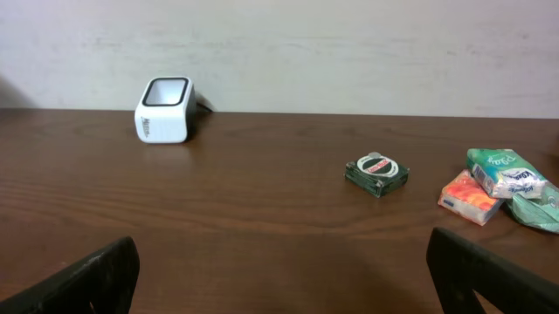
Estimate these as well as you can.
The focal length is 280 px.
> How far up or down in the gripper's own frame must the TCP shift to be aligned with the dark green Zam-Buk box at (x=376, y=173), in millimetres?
Down: 110 mm.
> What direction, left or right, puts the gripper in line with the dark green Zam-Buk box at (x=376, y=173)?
Right.
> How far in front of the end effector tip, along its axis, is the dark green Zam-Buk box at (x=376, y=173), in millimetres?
269 mm.
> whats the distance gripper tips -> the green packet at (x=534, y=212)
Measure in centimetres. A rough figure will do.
37 cm.
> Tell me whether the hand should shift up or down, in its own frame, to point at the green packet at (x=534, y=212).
Down.
